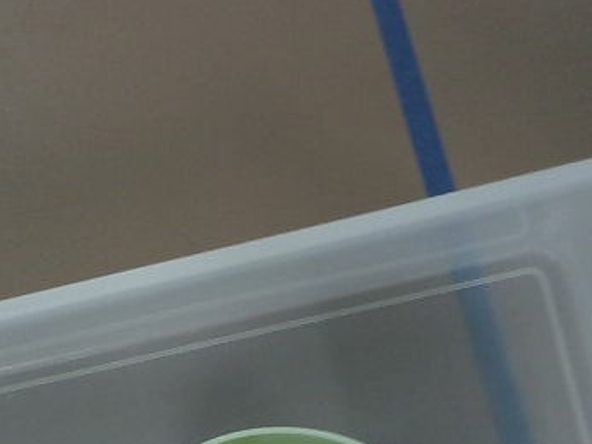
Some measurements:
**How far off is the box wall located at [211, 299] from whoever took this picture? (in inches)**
About 11.2 inches from the camera.

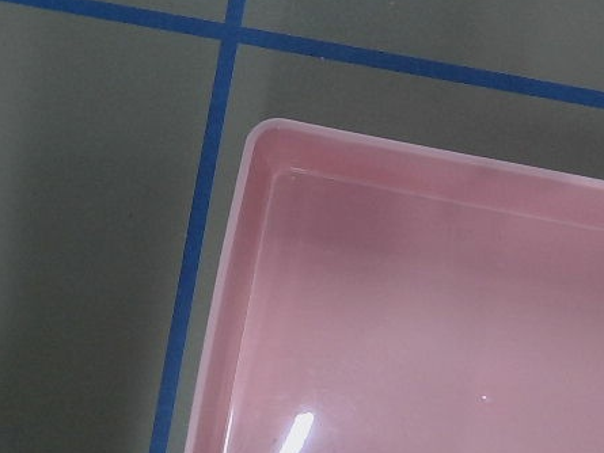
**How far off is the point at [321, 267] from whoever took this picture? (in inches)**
About 14.9 inches from the camera.

